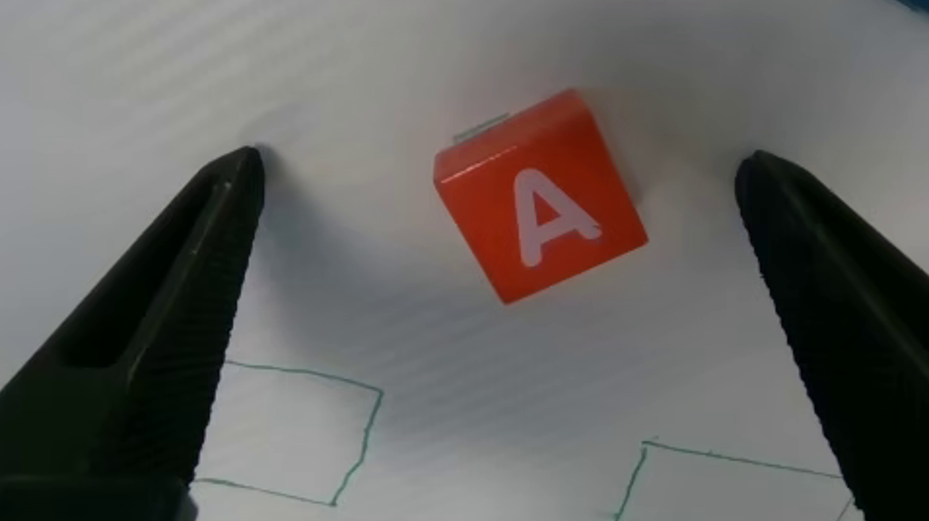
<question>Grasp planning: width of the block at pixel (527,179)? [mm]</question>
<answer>29 millimetres</answer>
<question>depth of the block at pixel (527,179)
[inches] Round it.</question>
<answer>4 inches</answer>
